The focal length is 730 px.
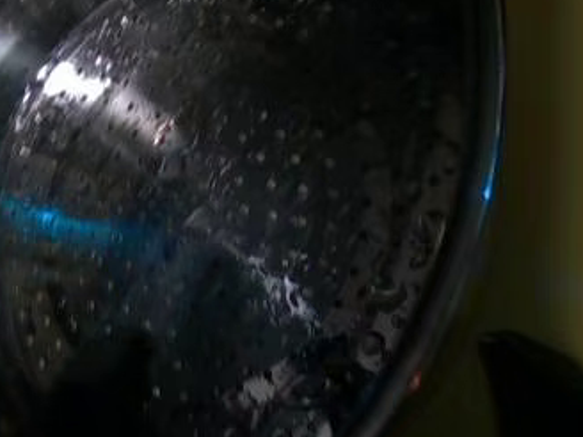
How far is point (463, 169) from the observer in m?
0.083

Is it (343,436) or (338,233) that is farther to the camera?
(338,233)

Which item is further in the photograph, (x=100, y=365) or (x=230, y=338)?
(x=230, y=338)

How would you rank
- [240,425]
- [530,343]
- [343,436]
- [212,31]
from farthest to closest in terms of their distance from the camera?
[212,31]
[240,425]
[530,343]
[343,436]

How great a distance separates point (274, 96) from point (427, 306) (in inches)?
3.55

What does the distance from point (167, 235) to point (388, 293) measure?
54 mm

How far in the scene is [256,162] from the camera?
0.158m

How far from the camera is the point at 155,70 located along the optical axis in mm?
175

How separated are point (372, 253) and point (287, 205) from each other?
23 millimetres

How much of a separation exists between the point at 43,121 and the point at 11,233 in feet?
0.098

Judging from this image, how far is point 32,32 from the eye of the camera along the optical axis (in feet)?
0.617

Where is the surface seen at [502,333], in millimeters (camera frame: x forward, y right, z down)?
(112, 33, 18)

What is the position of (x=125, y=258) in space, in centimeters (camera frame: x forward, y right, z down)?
(16.4, -3.8, 0.9)

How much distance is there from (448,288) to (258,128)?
0.089 metres

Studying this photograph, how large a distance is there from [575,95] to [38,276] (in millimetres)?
123

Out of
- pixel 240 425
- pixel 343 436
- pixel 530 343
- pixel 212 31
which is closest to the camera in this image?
pixel 343 436

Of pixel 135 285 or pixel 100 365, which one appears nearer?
pixel 100 365

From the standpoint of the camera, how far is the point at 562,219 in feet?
0.387

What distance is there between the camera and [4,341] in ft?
0.556

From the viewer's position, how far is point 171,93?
17.1 cm

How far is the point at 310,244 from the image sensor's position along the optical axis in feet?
0.485

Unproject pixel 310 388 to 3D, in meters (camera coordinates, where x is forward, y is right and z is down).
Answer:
(0.133, 0.004, 0.031)

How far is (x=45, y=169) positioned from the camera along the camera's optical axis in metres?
0.181
